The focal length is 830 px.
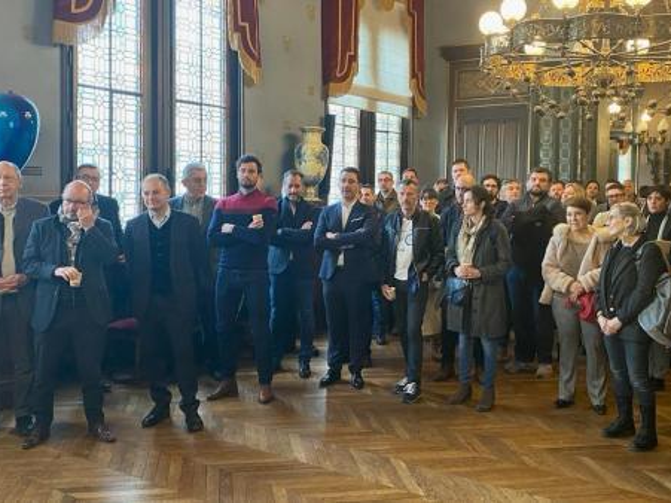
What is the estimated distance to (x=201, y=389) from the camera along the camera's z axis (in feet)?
17.6

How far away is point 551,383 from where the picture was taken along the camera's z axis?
17.8 feet

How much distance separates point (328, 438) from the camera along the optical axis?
424 cm

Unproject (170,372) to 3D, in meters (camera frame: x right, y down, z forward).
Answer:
(-1.12, 0.82, 5.67)

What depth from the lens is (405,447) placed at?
409 cm

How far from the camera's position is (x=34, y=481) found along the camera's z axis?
11.8 feet

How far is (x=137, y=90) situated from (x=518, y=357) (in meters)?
3.46

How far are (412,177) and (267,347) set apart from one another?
4.94ft

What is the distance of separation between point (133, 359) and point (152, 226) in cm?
177

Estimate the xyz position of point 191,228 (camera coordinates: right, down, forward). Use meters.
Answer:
(-0.76, -0.12, 4.40)

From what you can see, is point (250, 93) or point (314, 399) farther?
point (250, 93)

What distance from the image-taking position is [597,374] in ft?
15.3

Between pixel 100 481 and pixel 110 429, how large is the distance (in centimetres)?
83

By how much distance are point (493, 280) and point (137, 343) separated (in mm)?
2408

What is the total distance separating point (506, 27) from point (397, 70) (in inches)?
161

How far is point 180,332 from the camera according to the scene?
438cm

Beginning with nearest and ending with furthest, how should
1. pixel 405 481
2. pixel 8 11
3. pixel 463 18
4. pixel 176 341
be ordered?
pixel 405 481 < pixel 176 341 < pixel 8 11 < pixel 463 18

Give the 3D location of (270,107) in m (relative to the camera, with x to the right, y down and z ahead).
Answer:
(-0.59, -1.29, 7.48)

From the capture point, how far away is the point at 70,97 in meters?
5.64

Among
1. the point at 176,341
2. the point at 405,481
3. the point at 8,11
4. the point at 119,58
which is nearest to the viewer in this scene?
the point at 405,481

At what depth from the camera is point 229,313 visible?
4964 mm

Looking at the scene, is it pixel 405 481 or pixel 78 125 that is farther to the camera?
pixel 78 125
